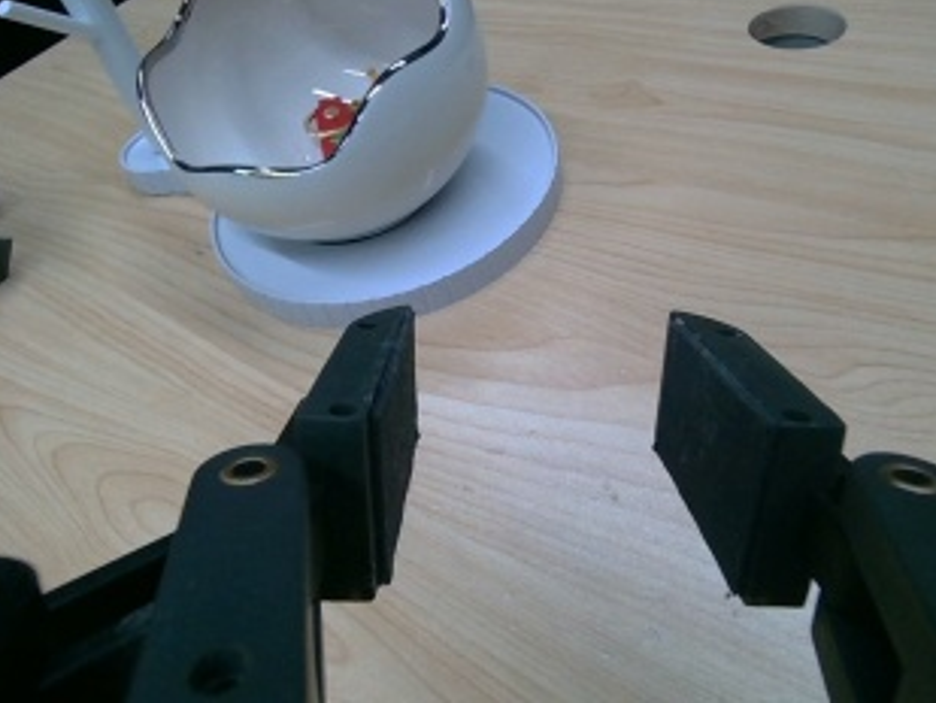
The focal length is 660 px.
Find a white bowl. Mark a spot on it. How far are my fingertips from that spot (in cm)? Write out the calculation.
Where the fingertips would meet: at (538, 377), depth: about 11.2 cm
White bowl: at (316, 74), depth: about 32.0 cm
Ahead = object depth - fingertip depth = 32.0 - 11.2 = 20.8 cm
Right of the fingertips: about -9.2 cm
Down from the fingertips: about -13.6 cm
Straight-line distance = sqrt(ahead^2 + right^2 + down^2) = sqrt(20.8^2 + (-9.2)^2 + (-13.6)^2) = 26.5 cm
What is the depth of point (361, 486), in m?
0.075
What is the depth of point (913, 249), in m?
0.247
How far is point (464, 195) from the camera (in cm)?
29.3
